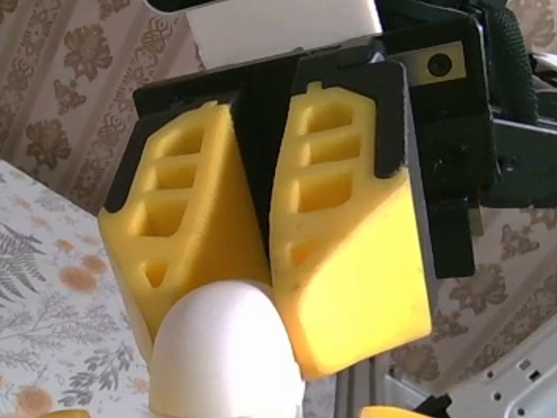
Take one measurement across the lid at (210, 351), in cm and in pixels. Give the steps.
Actual span ≈ 2.1 cm
Edge pixels: (151, 354), (291, 348)
Span in the image = sqrt((291 - 151)^2 + (354 - 348)^2) = 140 px
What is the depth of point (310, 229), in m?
0.106
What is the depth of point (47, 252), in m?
0.645
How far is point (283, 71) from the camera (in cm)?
15.6
